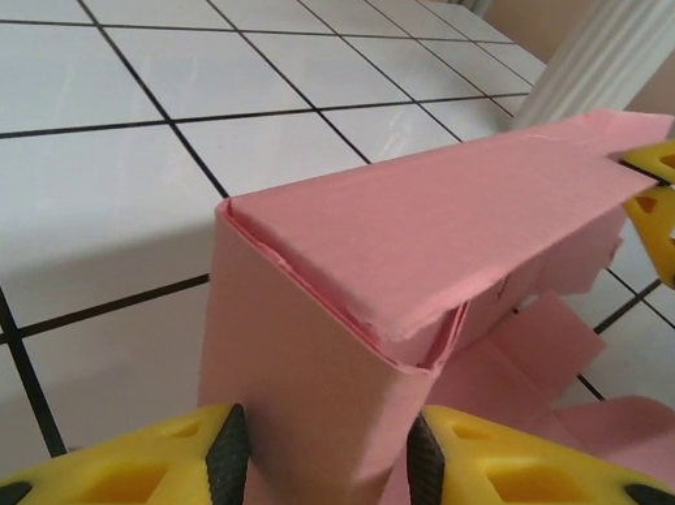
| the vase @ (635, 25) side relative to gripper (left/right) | right |
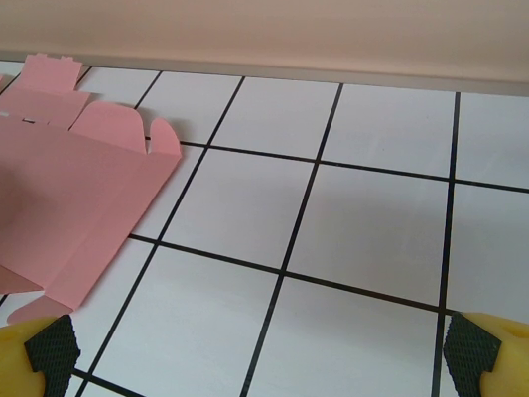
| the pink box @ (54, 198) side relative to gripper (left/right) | left |
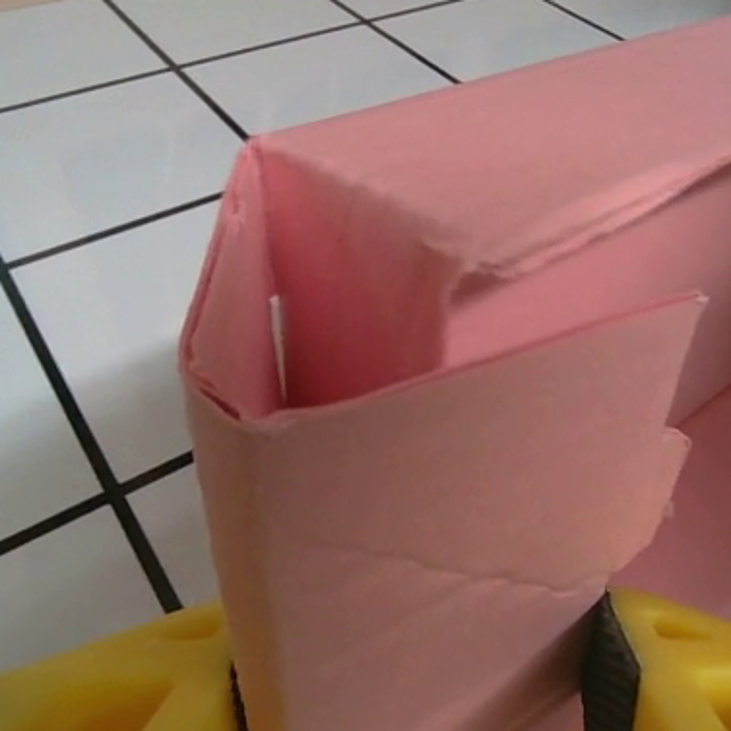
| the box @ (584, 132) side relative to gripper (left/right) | right |
